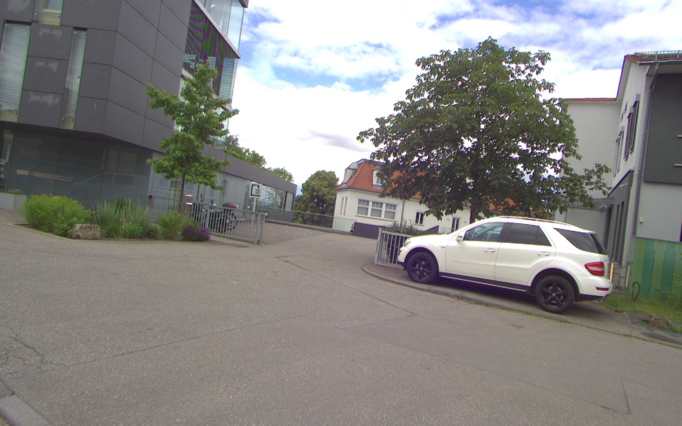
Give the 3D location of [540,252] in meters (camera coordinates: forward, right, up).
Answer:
(8.21, 4.10, -0.78)

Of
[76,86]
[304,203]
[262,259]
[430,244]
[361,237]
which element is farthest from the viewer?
[304,203]

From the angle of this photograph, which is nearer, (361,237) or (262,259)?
(262,259)

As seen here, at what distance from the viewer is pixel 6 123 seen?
572 inches

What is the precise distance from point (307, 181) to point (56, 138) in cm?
5499

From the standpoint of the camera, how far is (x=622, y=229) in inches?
601

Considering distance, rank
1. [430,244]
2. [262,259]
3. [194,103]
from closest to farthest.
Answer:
[430,244] → [262,259] → [194,103]

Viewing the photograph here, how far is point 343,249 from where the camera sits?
17.5 metres

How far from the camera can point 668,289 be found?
10802mm

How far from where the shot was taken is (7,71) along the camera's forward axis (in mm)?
14341

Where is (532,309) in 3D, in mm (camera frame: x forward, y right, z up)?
(8028, 3849, -1872)

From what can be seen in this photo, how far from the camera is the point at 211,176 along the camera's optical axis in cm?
1287

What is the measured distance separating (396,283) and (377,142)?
5807 mm

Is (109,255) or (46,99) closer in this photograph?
(109,255)

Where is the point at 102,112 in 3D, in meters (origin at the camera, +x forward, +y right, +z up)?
(13.61, -7.57, 3.09)

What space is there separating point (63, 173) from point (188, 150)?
8078 millimetres

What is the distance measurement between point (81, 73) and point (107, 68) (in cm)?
91

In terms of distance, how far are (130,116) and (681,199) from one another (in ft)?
62.6

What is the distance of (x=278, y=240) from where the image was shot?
18.1 m

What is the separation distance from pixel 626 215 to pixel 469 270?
8.76 metres

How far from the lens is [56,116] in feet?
45.5

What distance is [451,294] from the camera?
8.51 m

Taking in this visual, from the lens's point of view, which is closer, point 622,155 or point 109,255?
point 109,255
